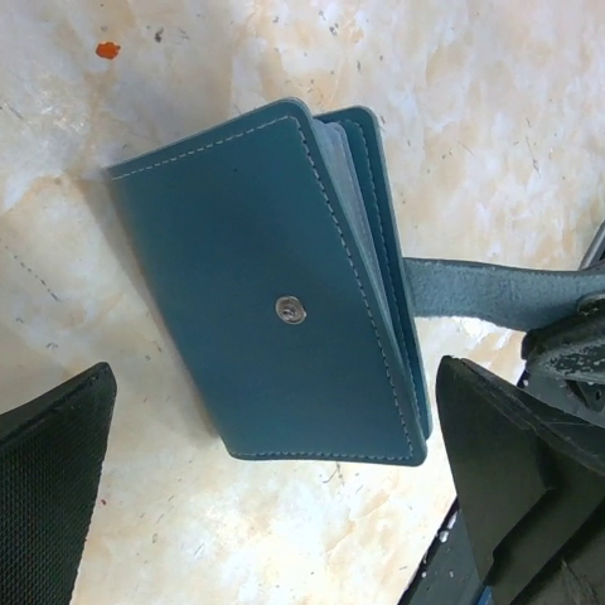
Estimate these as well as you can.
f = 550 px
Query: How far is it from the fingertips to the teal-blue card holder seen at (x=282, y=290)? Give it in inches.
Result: 0.9 inches
